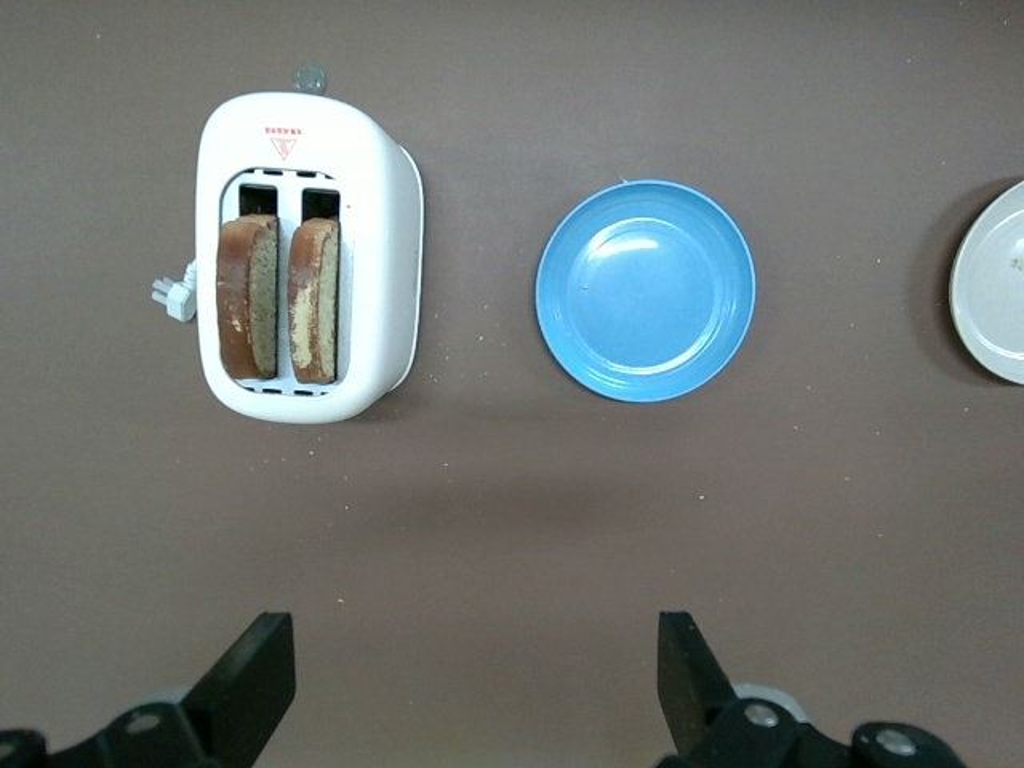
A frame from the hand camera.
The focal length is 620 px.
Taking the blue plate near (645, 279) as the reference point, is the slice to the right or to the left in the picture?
left
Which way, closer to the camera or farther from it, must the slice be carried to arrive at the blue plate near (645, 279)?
farther
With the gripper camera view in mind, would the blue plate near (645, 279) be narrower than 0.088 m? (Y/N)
N
